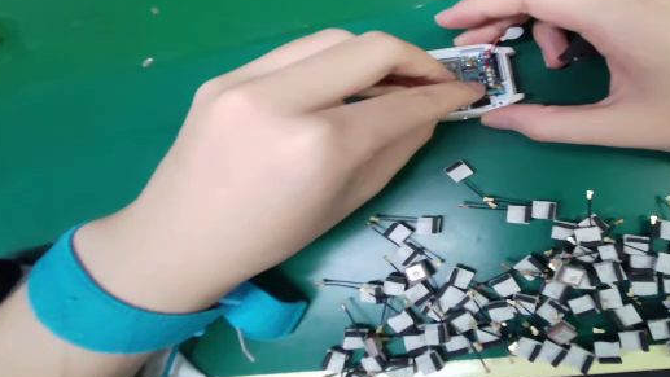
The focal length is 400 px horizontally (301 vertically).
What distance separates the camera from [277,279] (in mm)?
185

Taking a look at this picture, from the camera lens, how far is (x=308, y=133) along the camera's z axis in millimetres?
99

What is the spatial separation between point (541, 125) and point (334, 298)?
0.401 feet

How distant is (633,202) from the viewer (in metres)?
0.126

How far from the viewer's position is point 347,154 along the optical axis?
0.102 m

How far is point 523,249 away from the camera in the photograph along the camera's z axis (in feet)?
0.488

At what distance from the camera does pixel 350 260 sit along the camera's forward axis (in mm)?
178

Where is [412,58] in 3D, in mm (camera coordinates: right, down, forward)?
(21, -51, 115)

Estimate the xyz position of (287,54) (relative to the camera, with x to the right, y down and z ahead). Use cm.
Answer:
(-1.3, -4.9, 11.6)

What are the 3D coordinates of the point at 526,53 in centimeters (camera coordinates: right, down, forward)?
(7.4, -7.2, 14.2)

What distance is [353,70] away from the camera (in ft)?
0.355

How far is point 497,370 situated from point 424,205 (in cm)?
8.1

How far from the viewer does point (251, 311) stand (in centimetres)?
17.3

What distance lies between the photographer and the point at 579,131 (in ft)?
0.370
